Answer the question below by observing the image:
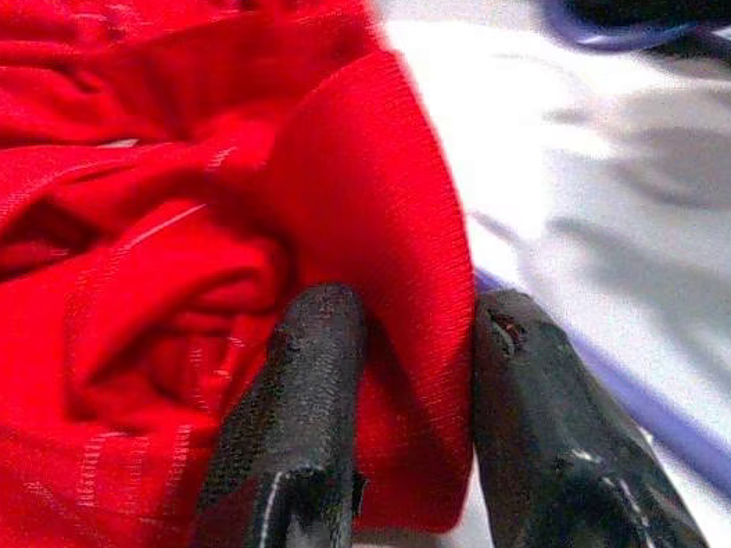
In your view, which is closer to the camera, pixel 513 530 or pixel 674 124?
pixel 513 530

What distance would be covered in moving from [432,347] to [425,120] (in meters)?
0.036

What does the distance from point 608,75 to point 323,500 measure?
210 mm

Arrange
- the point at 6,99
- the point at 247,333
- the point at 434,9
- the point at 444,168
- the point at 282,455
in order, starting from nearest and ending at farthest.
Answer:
1. the point at 282,455
2. the point at 444,168
3. the point at 247,333
4. the point at 6,99
5. the point at 434,9

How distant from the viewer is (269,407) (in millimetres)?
66

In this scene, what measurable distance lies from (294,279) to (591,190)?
105mm

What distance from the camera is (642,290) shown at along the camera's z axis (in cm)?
15.0

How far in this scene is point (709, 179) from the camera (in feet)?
0.578

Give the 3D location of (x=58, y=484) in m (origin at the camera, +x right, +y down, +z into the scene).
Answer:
(-0.053, 0.037, 0.098)

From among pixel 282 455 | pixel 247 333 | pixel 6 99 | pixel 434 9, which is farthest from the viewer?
pixel 434 9

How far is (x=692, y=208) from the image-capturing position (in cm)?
16.9

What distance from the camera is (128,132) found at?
7.73 inches

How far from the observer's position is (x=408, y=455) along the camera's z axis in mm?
91

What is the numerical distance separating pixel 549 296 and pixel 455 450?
3.01 inches

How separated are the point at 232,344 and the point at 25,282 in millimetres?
53

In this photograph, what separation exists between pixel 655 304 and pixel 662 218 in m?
0.034

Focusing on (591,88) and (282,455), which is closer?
(282,455)

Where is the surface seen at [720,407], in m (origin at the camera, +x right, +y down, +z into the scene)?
(0.080, 0.030, 0.127)

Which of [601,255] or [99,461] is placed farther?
[601,255]

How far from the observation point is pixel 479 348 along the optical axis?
0.264 ft

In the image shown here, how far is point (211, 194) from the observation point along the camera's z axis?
0.442 feet

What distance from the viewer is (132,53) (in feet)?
0.618

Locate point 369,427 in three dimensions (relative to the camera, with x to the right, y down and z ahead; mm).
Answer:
(1, 25, 92)
